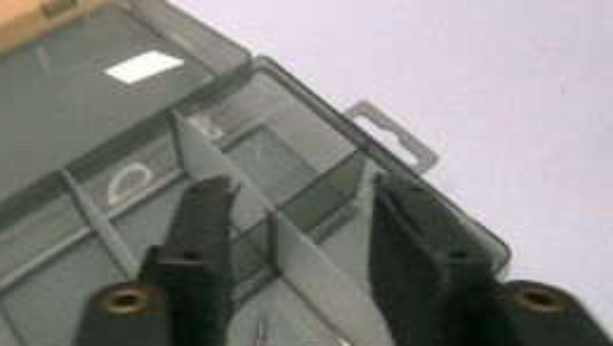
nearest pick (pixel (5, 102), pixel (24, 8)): Pixel (5, 102)
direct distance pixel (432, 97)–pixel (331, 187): 0.102 m
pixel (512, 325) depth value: 0.067 m
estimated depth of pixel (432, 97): 0.271 m
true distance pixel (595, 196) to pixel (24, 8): 0.340 m
